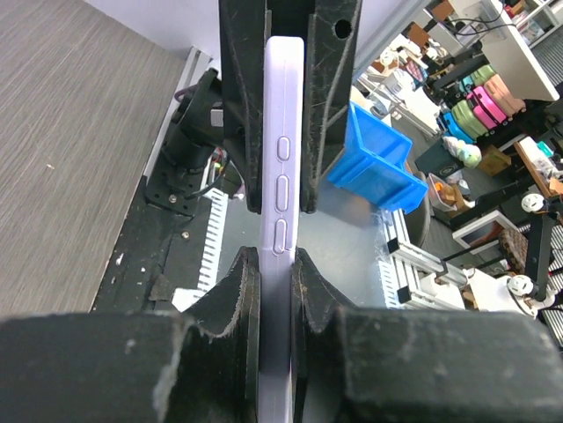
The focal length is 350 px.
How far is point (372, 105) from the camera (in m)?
0.824
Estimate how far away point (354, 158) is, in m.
0.675
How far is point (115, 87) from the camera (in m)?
0.522
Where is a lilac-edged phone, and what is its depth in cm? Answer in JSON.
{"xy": [284, 59], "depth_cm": 10.3}
